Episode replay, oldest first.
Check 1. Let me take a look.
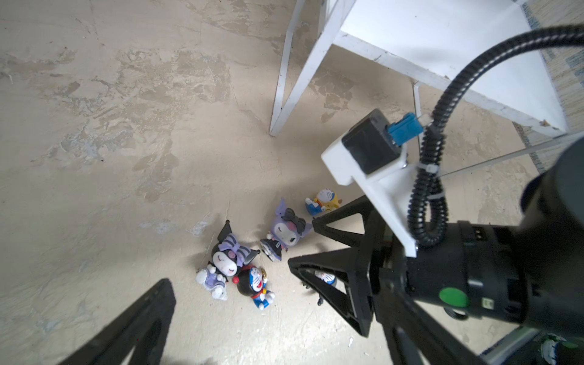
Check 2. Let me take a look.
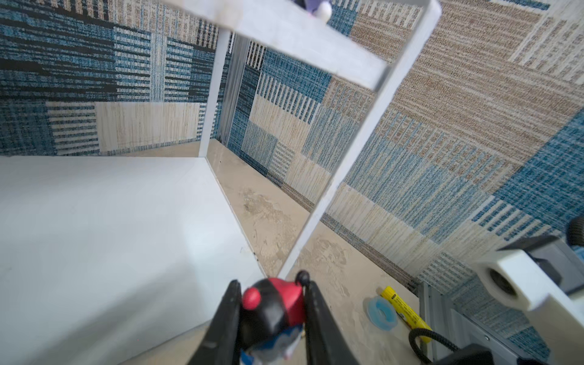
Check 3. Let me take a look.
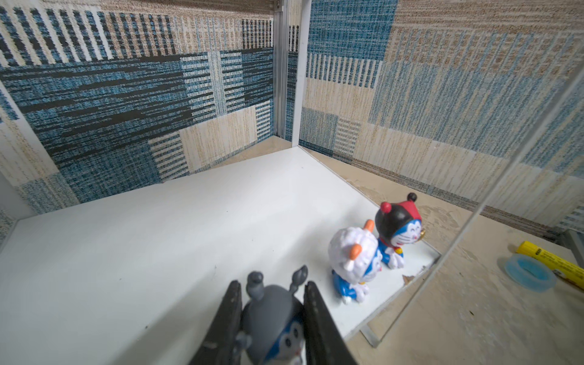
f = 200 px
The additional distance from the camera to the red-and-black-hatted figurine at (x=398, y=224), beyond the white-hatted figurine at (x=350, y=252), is 24 millimetres.
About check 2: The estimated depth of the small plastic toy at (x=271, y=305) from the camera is 78 millimetres.
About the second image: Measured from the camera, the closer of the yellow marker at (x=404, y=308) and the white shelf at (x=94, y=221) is the white shelf.
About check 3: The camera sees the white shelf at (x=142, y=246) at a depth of 157 millimetres.
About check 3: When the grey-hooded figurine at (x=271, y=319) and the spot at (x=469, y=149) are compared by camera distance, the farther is the spot at (x=469, y=149).
